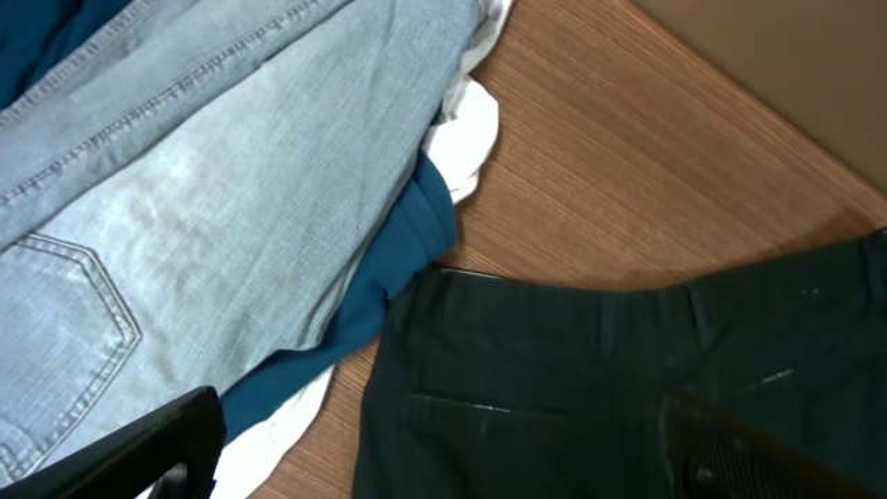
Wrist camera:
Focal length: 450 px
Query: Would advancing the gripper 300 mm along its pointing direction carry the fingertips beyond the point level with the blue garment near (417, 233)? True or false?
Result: true
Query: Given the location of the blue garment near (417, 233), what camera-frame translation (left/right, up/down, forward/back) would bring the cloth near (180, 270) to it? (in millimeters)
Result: right by 152 mm, up by 25 mm, forward by 16 mm
